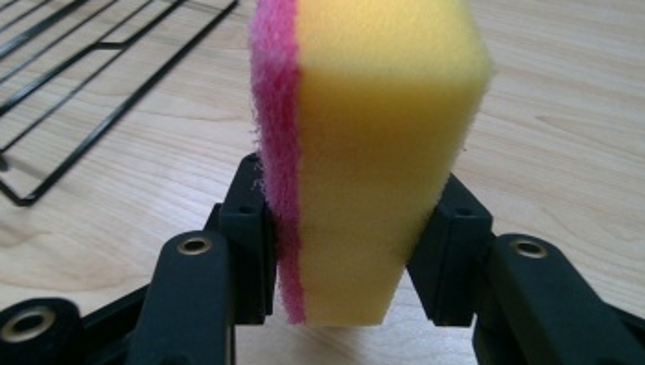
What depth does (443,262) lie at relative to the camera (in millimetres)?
77

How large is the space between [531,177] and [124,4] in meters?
0.293

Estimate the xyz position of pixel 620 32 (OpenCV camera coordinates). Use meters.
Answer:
(0.204, -0.103, 0.279)

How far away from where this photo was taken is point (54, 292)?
161 mm

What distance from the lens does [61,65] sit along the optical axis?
8.57 inches

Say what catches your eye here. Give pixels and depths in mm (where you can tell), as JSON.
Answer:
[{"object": "rack", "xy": [54, 50], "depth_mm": 252}, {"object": "sponge", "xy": [367, 124]}]

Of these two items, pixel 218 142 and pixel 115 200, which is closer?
pixel 115 200

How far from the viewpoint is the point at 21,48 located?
0.253 metres

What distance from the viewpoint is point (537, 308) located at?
0.190ft

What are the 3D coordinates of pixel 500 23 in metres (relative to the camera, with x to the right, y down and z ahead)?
(0.124, -0.112, 0.281)

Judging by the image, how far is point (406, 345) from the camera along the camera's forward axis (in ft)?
0.508

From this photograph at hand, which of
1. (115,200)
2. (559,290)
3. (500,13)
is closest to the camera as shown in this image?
(559,290)

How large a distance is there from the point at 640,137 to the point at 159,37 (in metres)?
0.293

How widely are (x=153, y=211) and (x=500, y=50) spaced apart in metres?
0.233

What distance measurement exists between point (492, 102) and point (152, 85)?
20.0 centimetres

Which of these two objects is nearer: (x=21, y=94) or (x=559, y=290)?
(x=559, y=290)

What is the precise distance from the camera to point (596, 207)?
0.638 feet

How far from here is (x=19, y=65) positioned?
24.3 centimetres
